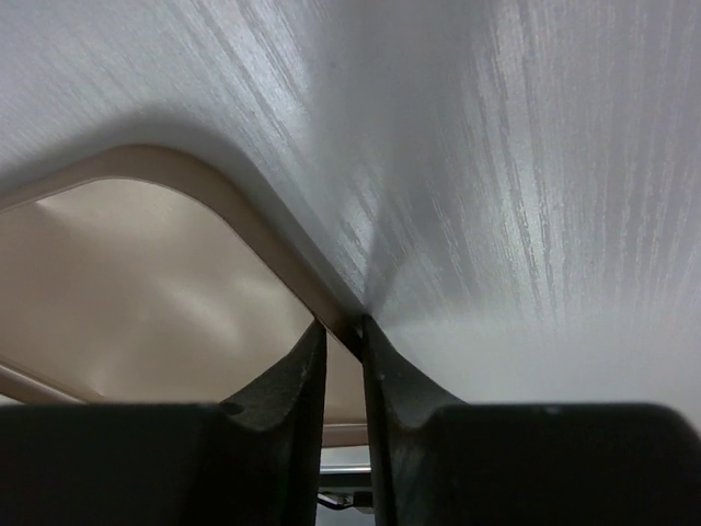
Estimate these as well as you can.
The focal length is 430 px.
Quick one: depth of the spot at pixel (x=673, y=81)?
7.5 centimetres

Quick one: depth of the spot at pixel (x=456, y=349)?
15.7 centimetres

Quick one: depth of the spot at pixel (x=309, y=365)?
10.1 centimetres

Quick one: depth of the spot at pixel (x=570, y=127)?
8.3 centimetres

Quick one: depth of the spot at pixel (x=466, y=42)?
7.2 centimetres

